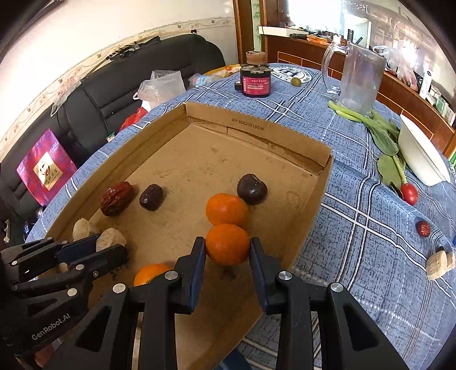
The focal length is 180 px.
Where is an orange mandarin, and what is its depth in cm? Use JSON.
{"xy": [227, 243], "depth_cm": 10.6}
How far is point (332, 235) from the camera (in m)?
0.14
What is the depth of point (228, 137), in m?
0.21
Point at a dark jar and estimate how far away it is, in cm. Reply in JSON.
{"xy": [255, 81], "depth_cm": 25.8}
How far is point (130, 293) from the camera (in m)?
0.07
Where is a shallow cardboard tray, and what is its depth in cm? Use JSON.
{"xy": [256, 128], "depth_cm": 18.2}
